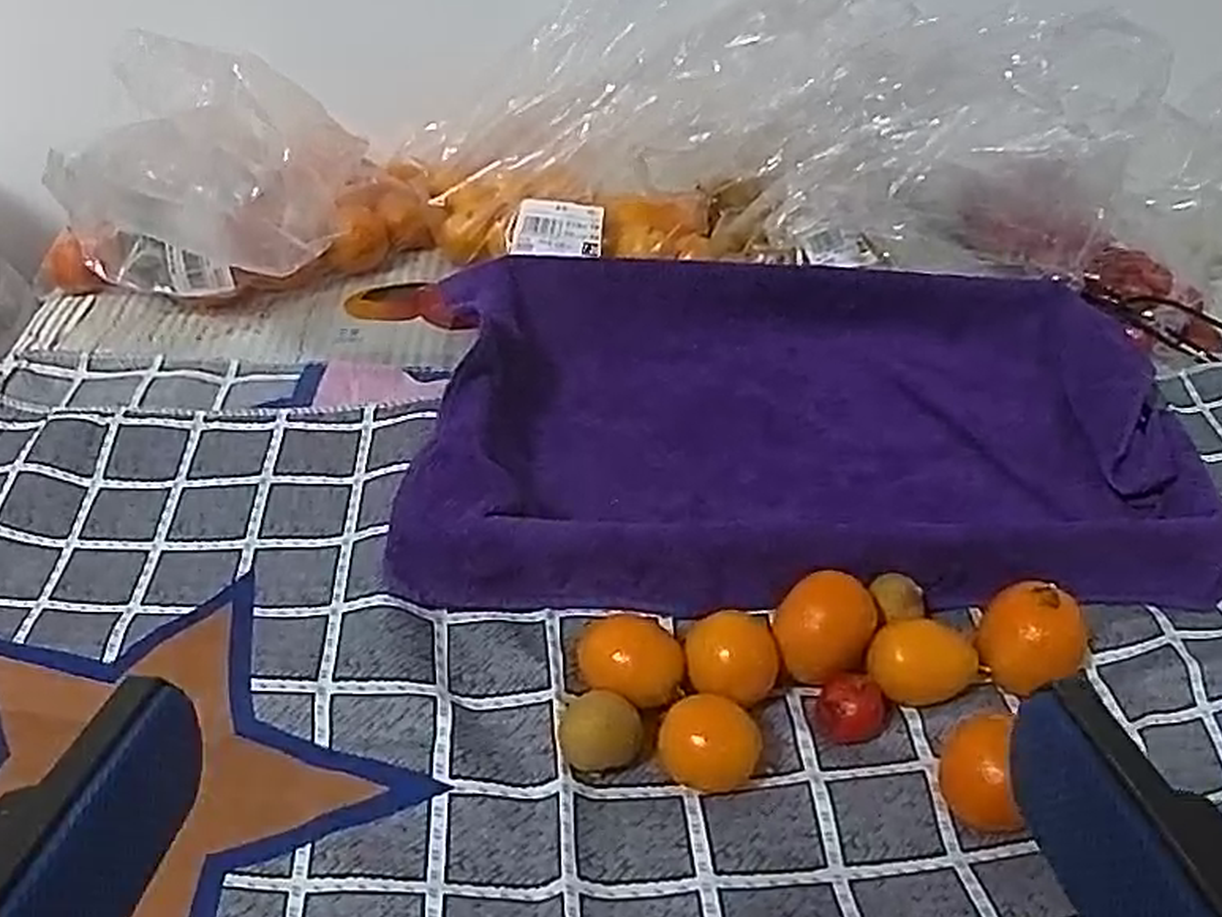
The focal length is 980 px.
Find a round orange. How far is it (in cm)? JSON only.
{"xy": [822, 626], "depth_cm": 32.6}
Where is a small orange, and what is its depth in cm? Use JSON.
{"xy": [628, 655], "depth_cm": 32.0}
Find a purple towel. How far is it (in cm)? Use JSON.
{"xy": [655, 433], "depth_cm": 44.7}
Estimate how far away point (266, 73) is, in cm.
46.7
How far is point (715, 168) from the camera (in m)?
0.572
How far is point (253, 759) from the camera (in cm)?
29.6
